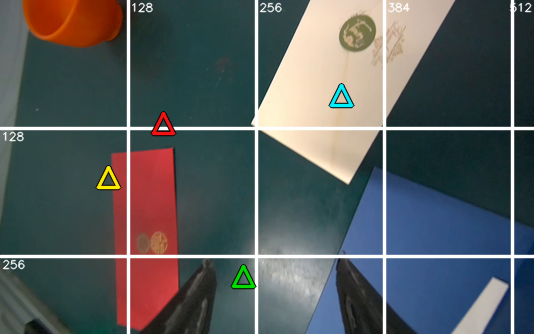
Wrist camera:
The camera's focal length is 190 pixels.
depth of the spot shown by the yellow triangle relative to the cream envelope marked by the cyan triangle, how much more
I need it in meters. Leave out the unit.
0.102

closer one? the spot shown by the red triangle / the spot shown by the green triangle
spot shown by the green triangle

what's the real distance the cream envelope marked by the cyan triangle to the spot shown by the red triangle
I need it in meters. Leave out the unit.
0.212

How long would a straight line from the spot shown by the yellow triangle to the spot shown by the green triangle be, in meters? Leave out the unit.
0.238

